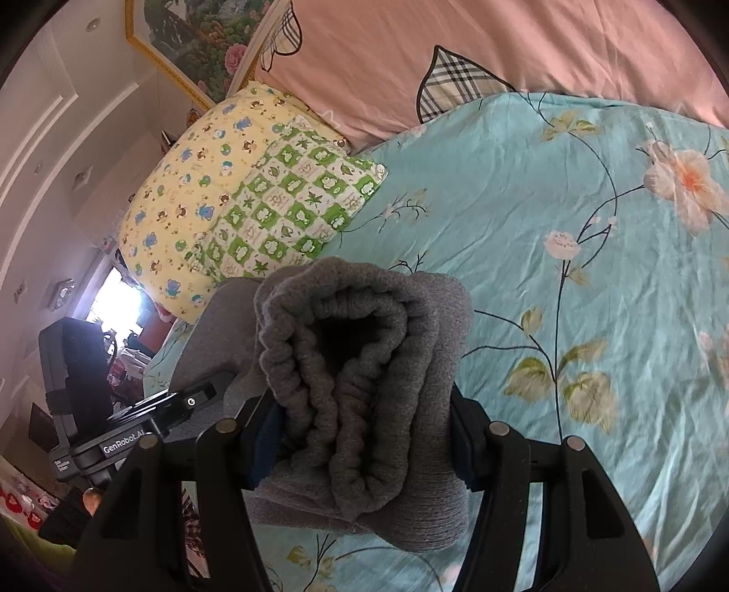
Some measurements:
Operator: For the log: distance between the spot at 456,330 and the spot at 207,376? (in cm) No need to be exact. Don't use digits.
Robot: Seventeen centimetres.
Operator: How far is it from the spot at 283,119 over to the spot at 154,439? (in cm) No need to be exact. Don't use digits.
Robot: Fifty-nine centimetres.
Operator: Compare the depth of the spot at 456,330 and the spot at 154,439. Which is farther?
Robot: The spot at 456,330.
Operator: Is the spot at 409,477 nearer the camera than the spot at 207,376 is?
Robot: Yes.
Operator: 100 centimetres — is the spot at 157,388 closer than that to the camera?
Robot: Yes.
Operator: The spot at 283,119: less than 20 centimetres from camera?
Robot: No.
